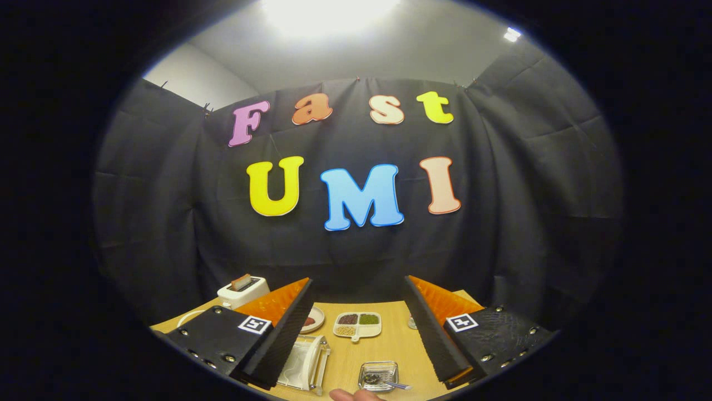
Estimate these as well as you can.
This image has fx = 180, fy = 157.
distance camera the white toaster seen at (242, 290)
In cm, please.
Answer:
It's 46.5 centimetres away.
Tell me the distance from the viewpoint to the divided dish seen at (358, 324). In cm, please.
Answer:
It's about 48.3 centimetres away.
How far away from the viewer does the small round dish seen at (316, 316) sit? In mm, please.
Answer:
The small round dish seen at (316, 316) sits about 541 millimetres away.
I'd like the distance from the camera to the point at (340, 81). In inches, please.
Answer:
Depth: 30.8 inches.
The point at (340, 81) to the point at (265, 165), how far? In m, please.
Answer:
roughly 0.678 metres
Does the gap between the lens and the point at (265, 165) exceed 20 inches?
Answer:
Yes.
